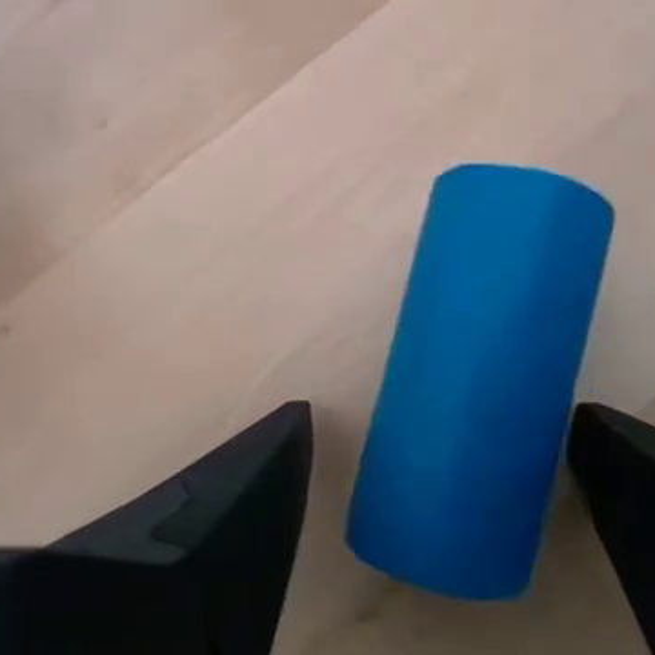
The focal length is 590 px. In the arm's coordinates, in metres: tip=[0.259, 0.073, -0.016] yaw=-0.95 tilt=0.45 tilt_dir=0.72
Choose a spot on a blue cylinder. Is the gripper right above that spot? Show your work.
Blue cylinder: pixel (481, 373)
Going straight down, the gripper lands at: (443, 436)
Gap right in the image ≈ 0.004 m
Gap up in the image ≈ 0.011 m
Image right, in the arm's axes = (cos(yaw), sin(yaw)) = (cos(-0.95), sin(-0.95)) = (0.582, -0.813)
Image up, in the arm's axes = (-sin(yaw), cos(yaw)) = (0.813, 0.582)
Move = gap right · image right + gap up · image up = 0.004 · (0.582, -0.813) + 0.011 · (0.813, 0.582) = (0.011, 0.003) m
Target = tip + move = (0.259, 0.073) + (0.011, 0.003) = (0.270, 0.076) m
Distance to move = √(0.011² + 0.003²) = 0.011 m
Lined up (within 0.02 m)? 0.011 < 0.02, so yes
